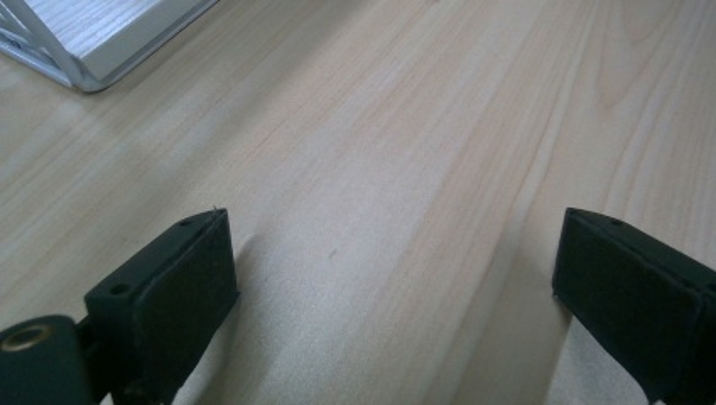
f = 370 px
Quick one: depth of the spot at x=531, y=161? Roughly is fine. Roughly 14 centimetres.
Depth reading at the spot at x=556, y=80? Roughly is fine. Roughly 16 centimetres from the viewpoint.
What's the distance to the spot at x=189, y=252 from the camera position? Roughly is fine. Roughly 7 centimetres from the viewpoint.
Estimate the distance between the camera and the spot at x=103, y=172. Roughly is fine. Close to 14 centimetres.
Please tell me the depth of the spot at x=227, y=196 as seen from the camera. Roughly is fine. I'd say 13 centimetres.
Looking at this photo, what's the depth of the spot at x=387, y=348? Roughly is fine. 11 centimetres from the camera.
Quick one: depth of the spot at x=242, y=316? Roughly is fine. Its depth is about 11 centimetres.
